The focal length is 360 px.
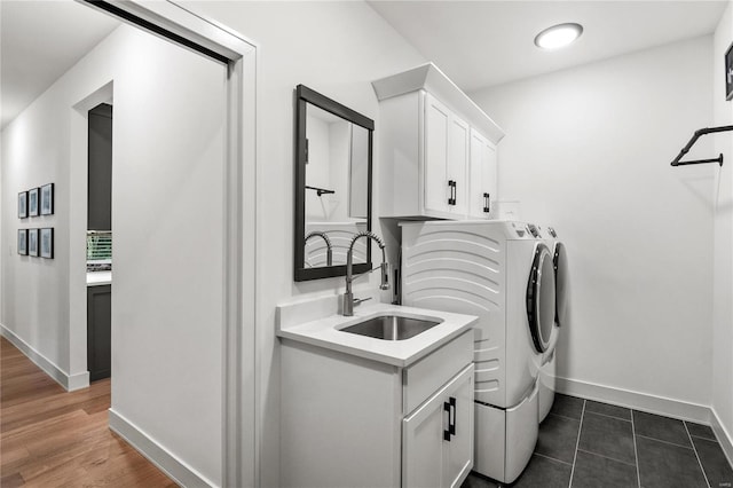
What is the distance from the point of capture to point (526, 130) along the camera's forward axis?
3170 mm

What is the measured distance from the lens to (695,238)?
8.23ft

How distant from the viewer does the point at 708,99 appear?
2482mm

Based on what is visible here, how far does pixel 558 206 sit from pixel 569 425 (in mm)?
1644

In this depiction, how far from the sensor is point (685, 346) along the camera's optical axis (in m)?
2.55

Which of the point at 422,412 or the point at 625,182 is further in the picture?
the point at 625,182

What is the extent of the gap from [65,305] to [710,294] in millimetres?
4814

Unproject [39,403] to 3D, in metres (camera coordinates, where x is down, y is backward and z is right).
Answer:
(1.19, -2.72, -2.44)

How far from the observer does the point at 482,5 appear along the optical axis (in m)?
2.17

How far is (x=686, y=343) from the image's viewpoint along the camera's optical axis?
100 inches

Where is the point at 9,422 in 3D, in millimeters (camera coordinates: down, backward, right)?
(1201, -2457, -2406)

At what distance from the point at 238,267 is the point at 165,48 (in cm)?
130

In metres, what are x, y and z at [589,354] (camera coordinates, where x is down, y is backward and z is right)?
(0.88, -2.89, 1.76)

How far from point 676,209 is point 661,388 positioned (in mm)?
1294

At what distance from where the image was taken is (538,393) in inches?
87.1

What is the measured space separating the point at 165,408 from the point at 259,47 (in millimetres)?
1817

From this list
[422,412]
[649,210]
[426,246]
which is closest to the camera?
[422,412]

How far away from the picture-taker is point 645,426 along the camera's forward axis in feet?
8.00

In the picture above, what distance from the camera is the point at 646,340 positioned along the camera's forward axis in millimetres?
2684

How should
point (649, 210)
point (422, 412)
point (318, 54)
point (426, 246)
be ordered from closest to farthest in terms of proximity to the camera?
point (422, 412)
point (318, 54)
point (426, 246)
point (649, 210)

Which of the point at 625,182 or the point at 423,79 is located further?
the point at 625,182

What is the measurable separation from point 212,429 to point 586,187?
119 inches

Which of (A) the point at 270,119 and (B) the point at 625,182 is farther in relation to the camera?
(B) the point at 625,182
